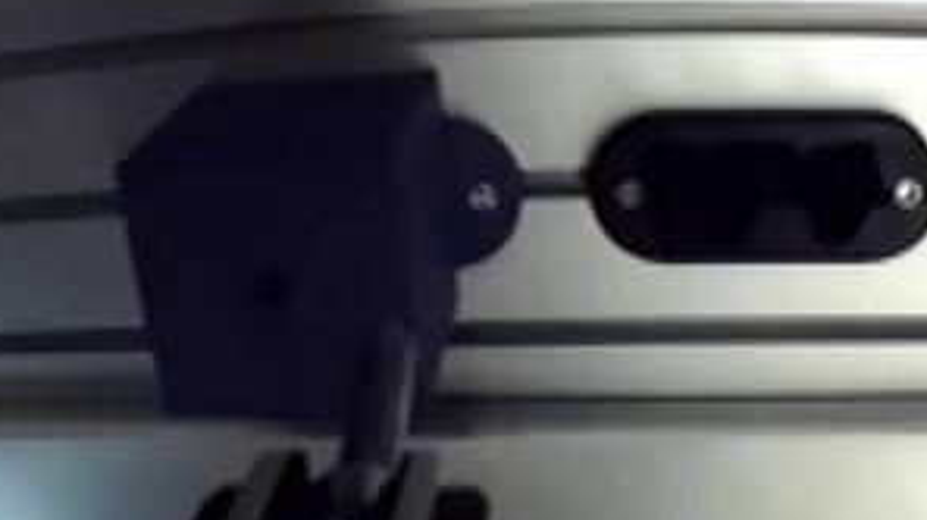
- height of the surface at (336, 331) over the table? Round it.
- Measured up from the table, the surface at (336, 331) is at 7 centimetres.
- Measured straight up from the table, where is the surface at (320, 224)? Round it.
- Relative to the table, the height of the surface at (320, 224) is 7 centimetres.
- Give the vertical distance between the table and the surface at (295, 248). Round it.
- The surface at (295, 248) is 7 centimetres above the table.
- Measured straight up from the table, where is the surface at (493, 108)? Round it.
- Relative to the table, the height of the surface at (493, 108) is 0 centimetres.
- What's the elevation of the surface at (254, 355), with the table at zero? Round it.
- Relative to the table, the height of the surface at (254, 355) is 7 centimetres.
